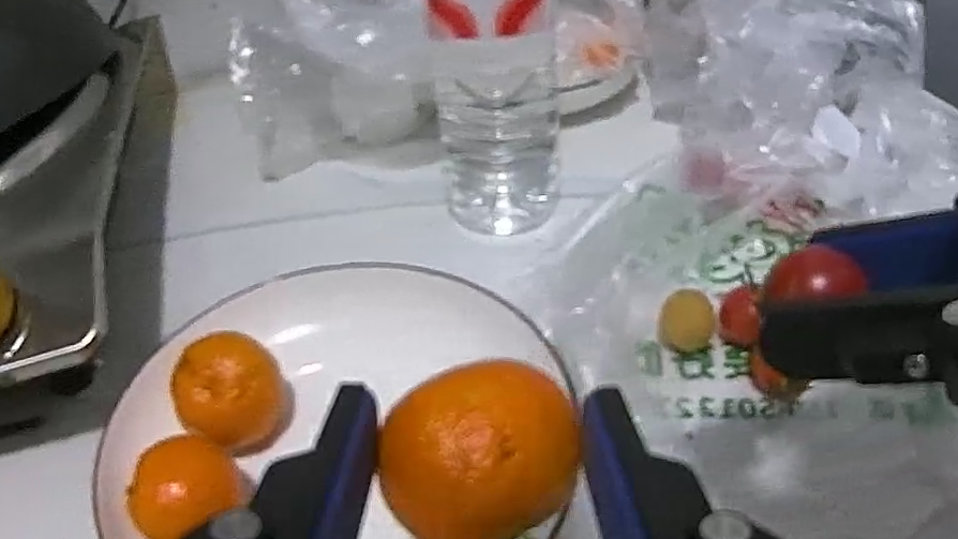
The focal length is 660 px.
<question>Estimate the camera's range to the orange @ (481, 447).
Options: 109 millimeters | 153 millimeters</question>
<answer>109 millimeters</answer>
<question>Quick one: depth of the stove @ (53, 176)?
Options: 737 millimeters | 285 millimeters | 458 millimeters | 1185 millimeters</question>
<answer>285 millimeters</answer>
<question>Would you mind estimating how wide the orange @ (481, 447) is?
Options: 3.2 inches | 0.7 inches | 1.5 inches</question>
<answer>1.5 inches</answer>
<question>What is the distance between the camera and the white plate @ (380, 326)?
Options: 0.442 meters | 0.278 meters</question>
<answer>0.278 meters</answer>
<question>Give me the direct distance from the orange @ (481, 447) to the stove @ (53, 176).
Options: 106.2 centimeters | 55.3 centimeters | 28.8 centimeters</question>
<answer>28.8 centimeters</answer>
